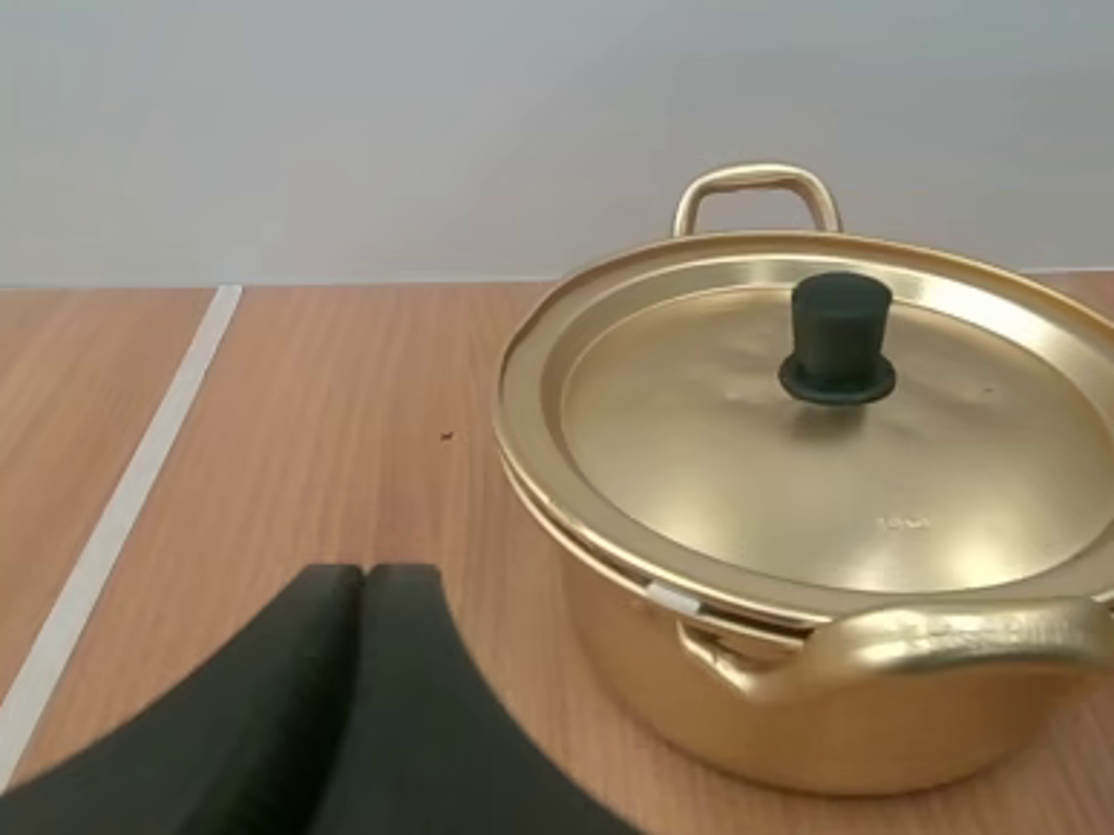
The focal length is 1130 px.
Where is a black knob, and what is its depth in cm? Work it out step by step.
Pixel: (836, 364)
Opposite edges: (837, 274), (837, 404)
Size in pixels = 404 - 274 = 130 px
Physical size ~ 3.1 cm
Distance = focal length * physical size / size in pixels = 1130 * 3.1 / 130 = 26.9 cm
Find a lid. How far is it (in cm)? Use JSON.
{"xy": [902, 427], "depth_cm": 25.9}
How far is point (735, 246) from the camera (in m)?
0.34
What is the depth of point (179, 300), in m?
0.50
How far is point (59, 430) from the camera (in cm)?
40.9
